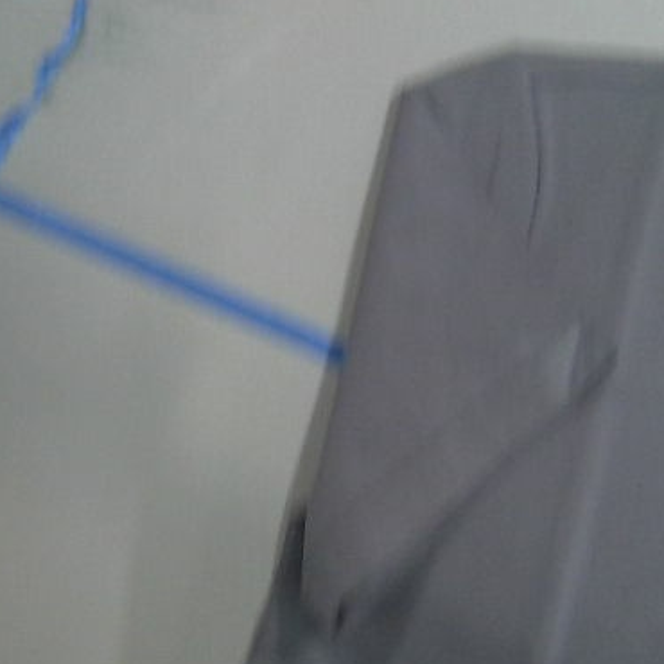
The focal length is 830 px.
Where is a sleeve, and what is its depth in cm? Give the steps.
Pixel: (454, 374)
Edges: (349, 330), (593, 383)
Apparent size = sqrt((593 - 349)^2 + (383 - 330)^2) = 250 px
Physical size ≈ 10.7 cm
Depth = focal length * physical size / apparent size = 830 * 10.7 / 250 = 35.5 cm
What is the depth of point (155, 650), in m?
0.297
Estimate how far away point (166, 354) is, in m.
0.324
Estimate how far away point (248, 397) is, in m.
0.326
